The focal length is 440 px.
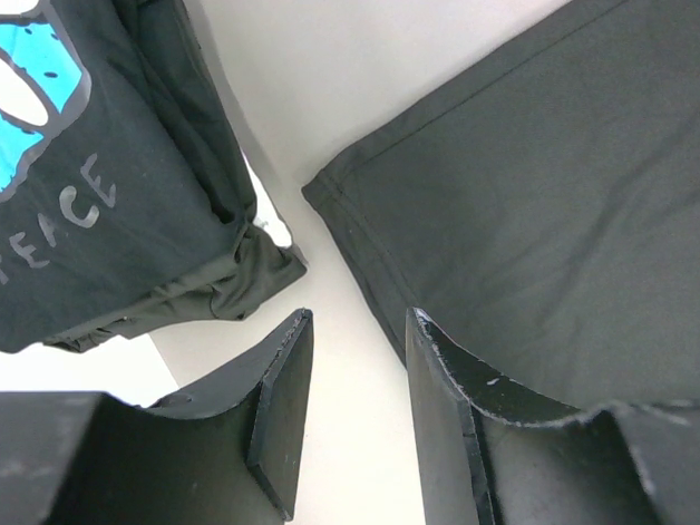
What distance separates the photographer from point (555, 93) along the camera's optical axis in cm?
21.4

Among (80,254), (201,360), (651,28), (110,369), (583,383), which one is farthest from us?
(110,369)

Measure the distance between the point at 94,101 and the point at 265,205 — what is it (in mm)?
107

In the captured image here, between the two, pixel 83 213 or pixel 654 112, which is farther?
pixel 83 213

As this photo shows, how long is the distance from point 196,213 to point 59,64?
0.10m

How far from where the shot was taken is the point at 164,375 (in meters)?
0.36

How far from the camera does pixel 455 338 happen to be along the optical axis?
26.4 centimetres

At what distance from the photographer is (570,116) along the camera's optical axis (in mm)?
214

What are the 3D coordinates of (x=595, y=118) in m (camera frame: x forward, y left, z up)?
(0.211, -0.121, 0.071)

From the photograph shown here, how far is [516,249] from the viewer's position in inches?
9.41

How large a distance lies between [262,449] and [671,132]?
22.9 centimetres

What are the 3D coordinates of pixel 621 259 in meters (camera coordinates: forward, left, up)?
(0.223, -0.141, 0.002)

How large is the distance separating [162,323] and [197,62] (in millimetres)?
188

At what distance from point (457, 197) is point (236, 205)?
0.12 meters

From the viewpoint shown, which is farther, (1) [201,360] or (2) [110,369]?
(2) [110,369]

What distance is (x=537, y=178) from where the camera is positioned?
0.743ft

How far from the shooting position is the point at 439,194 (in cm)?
24.5

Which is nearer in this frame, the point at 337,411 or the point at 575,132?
the point at 575,132

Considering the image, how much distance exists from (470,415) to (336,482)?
0.997 feet

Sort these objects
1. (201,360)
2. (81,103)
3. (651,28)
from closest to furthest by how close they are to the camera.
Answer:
1. (651,28)
2. (81,103)
3. (201,360)

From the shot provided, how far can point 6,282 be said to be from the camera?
11.36 inches

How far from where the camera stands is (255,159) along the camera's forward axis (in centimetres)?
28.0

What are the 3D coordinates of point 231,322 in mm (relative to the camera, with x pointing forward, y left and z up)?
(321, 87, -44)
